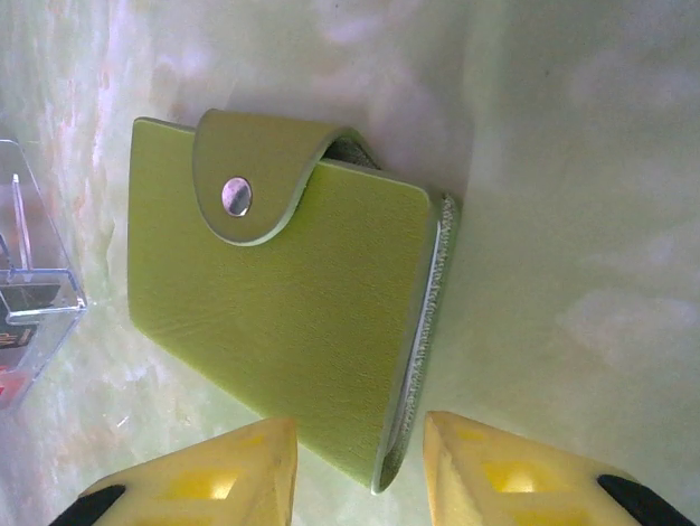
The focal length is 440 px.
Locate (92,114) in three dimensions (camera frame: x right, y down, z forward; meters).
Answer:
(-0.109, -0.063, 0.184)

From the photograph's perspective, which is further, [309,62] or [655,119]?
[309,62]

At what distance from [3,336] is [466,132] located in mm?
268

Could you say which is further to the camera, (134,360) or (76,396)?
(76,396)

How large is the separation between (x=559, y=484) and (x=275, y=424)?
5.0 cm

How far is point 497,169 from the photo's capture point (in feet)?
0.297

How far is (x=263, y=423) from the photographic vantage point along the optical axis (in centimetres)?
8.5

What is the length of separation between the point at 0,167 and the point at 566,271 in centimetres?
30.4

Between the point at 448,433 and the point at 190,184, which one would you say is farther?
the point at 190,184

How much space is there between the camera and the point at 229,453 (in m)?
0.074

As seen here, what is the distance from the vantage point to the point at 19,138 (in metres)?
0.233

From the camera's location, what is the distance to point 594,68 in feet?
0.254

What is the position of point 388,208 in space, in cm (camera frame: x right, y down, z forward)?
(0.8, -1.1, 8.8)

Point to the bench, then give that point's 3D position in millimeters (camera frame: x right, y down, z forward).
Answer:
(573,163), at (42, -19, 82)

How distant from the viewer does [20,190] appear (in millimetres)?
236

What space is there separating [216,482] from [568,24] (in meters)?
0.102

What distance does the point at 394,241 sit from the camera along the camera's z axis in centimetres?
8.8

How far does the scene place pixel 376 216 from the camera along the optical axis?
0.293ft
